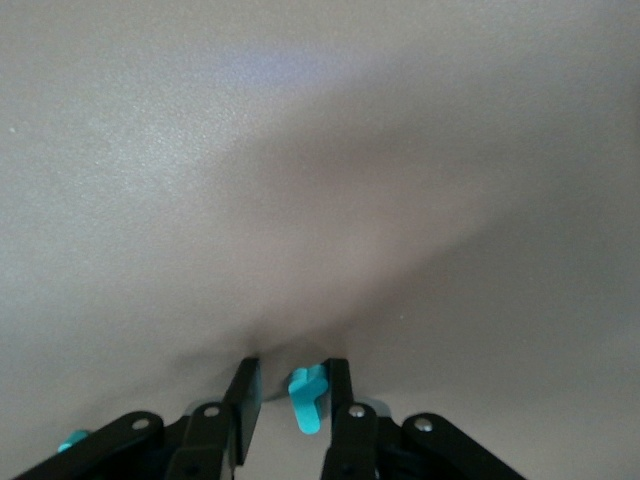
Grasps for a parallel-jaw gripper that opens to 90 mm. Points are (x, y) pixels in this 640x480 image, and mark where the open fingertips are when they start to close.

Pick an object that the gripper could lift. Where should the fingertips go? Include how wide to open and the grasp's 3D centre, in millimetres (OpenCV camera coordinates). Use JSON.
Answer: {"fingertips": [[235, 394], [375, 402]], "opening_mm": 57, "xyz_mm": [-7, 64, 157]}

